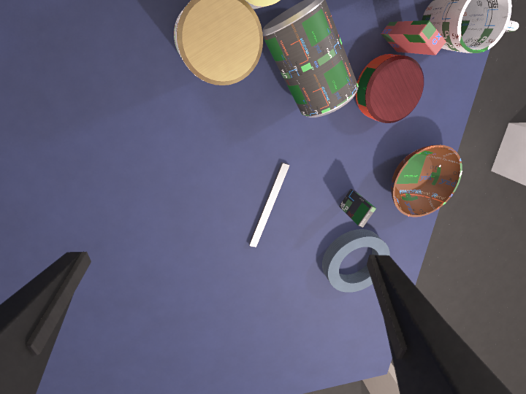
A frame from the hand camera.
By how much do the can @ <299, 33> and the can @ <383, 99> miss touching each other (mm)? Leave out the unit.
24
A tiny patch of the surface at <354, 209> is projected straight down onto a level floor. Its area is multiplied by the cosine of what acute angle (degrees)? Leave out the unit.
90
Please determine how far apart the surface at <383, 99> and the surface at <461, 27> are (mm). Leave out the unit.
146
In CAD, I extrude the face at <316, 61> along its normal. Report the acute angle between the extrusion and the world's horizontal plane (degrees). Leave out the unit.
79
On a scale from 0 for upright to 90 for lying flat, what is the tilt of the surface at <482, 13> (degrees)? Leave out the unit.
5
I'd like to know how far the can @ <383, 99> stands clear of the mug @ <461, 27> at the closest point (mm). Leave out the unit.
33
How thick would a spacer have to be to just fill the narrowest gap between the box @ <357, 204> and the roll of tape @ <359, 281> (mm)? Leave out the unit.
49
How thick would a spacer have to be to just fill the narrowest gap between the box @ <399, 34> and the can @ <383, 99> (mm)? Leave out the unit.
4
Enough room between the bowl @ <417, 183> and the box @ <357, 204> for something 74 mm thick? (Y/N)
N.
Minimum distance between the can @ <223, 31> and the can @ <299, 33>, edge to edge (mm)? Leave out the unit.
18
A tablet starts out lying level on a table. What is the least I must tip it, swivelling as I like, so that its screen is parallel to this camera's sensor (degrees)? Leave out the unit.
30
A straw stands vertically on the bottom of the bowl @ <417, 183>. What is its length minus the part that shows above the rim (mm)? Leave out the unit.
34
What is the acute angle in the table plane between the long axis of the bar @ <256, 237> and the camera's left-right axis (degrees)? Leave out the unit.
69
